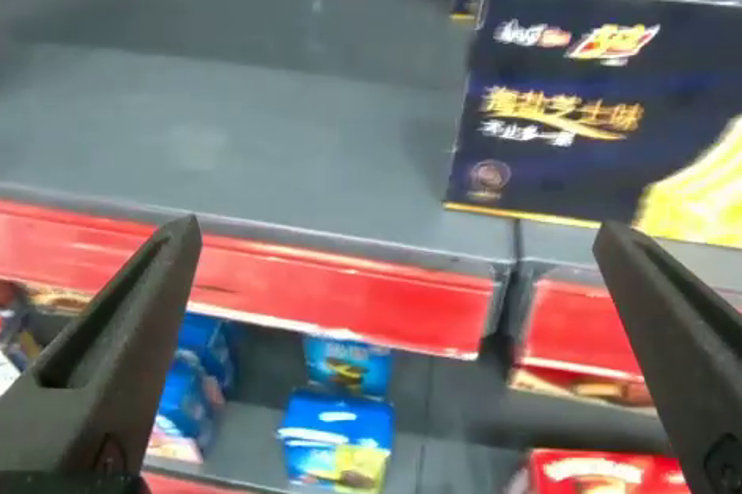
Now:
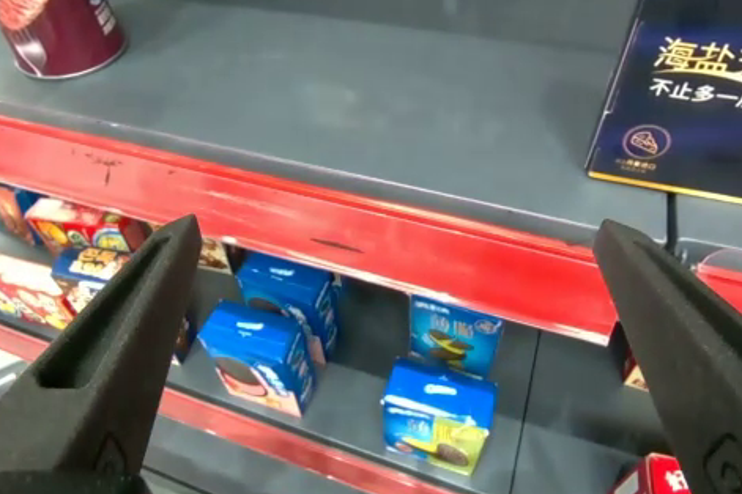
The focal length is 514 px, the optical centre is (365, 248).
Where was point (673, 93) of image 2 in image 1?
[504, 134]
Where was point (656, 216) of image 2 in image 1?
[504, 239]
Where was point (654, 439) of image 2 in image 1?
[538, 436]
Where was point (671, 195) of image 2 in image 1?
[516, 221]
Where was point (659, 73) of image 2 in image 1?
[491, 116]
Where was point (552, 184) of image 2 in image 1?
[414, 217]
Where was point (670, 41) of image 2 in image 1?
[497, 89]
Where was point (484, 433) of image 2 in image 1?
[386, 453]
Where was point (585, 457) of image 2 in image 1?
[481, 461]
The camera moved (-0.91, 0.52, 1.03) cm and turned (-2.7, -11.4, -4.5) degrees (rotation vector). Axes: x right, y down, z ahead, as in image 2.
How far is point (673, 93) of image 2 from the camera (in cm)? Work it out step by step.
In image 1: (504, 134)
Lens distortion: small
Corrected for the turn = (504, 134) rotated by (2.7, 11.4, 4.5) degrees = (635, 114)
Parallax in x = 635 − 673 = -38 px
Pixels from centre = 635 − 365 = 270 px
Depth = (focal length × move right − pixels from centre × move ahead) ÷ parallax = (514 × (-0.91) − 270 × 1.03) ÷ (-38) = (-467.74 − 278.1) ÷ (-38) = -745.84 ÷ (-38) = 19.6 cm
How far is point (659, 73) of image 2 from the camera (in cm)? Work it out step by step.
In image 1: (491, 116)
Lens distortion: small
Corrected for the turn = (491, 116) rotated by (2.7, 11.4, 4.5) degrees = (621, 94)
Parallax in x = 621 − 659 = -38 px
Pixels from centre = 621 − 365 = 256 px
Depth = (focal length × move right − pixels from centre × move ahead) ÷ parallax = (514 × (-0.91) − 256 × 1.03) ÷ (-38) = (-467.74 − 263.68) ÷ (-38) = -731.42 ÷ (-38) = 19.2 cm
